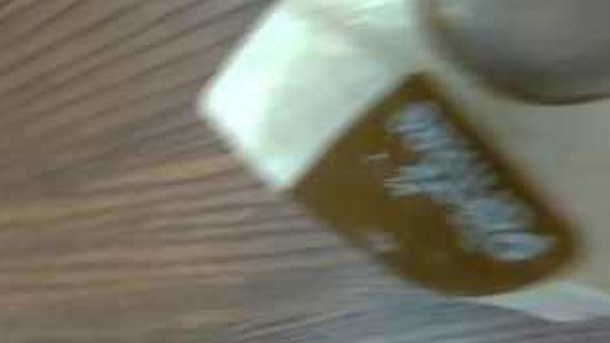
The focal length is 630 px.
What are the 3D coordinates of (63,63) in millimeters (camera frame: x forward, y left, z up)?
(258, 103, 46)

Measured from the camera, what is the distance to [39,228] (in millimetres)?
286

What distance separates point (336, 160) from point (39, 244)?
0.535 ft

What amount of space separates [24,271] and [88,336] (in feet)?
0.14

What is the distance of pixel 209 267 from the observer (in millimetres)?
269

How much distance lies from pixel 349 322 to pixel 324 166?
0.08 metres

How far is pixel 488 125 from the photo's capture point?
195mm

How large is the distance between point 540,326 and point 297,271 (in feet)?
0.30

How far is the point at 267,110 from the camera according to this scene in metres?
0.21

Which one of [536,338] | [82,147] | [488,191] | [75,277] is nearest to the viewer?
[488,191]

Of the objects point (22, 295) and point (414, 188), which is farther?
point (22, 295)

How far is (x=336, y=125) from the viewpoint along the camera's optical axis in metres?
0.20

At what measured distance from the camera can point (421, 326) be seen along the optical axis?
252 millimetres

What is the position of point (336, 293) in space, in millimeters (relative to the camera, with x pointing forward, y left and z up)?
(257, -12, -49)

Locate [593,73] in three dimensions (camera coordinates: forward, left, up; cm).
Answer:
(20.4, -8.8, 3.1)

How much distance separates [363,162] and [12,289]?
7.86 inches

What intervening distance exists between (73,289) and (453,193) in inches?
7.36

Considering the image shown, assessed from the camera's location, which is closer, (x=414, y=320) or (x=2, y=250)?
(x=414, y=320)

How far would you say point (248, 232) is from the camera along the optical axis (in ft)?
0.85

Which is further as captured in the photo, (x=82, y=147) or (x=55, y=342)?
(x=55, y=342)

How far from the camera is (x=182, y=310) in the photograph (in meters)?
0.28

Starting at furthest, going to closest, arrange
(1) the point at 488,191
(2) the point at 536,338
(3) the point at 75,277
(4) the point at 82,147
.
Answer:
(3) the point at 75,277 > (4) the point at 82,147 > (2) the point at 536,338 > (1) the point at 488,191

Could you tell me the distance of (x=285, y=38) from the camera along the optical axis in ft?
0.68
